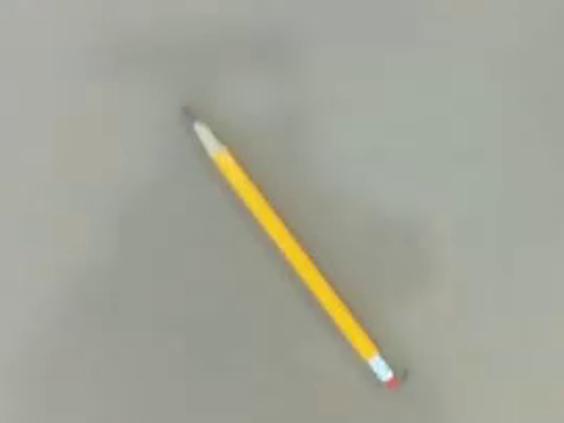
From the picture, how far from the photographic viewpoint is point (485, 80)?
33.6 centimetres

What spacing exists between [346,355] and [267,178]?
0.091 metres

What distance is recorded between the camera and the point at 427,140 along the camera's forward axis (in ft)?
1.115

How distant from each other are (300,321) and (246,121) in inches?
3.77

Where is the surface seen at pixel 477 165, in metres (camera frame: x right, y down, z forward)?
(0.090, -0.021, 0.341)

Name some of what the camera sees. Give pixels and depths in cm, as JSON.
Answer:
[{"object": "loose yellow pencil", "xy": [294, 253], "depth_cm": 33.9}]

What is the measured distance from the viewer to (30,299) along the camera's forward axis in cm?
35.1

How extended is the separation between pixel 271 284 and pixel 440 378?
0.093 m

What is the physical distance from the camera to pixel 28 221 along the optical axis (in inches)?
13.67

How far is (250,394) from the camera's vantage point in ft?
1.165

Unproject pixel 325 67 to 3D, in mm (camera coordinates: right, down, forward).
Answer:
(19, -65, 337)

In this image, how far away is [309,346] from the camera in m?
0.352

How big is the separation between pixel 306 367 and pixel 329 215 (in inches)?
2.89

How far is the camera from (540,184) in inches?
13.43

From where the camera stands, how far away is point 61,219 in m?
0.347
